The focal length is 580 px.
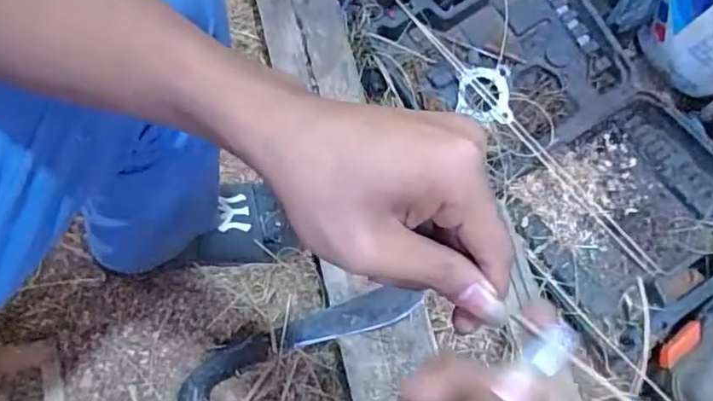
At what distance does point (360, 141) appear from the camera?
0.780ft

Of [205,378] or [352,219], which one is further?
[205,378]

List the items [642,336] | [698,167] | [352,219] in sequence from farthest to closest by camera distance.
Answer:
[698,167]
[642,336]
[352,219]

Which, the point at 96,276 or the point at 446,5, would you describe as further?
the point at 446,5

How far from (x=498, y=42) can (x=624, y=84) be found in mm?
197

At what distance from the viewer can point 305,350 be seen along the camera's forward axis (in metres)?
0.76

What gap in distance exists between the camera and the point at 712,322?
72.9 cm

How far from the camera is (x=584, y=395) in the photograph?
0.76 meters

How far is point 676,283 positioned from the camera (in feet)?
2.69

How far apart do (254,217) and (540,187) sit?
0.41 m

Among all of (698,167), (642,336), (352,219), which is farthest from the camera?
(698,167)

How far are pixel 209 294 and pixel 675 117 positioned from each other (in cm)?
72.1

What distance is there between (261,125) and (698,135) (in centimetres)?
80.3

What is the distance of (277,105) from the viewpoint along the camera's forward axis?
25.4 cm

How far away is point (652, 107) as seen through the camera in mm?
875

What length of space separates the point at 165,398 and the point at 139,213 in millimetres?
281

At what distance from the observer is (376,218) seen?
232 mm

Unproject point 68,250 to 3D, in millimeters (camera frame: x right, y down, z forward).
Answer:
(-395, 69, 797)

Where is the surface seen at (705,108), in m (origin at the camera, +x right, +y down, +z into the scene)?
(0.560, -0.147, 0.933)

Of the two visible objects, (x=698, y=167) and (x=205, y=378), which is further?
(x=698, y=167)

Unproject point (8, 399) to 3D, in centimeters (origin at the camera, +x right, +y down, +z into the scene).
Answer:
(-42.8, 24.4, 70.9)

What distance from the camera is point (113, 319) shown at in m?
0.76

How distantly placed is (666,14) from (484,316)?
0.85 m
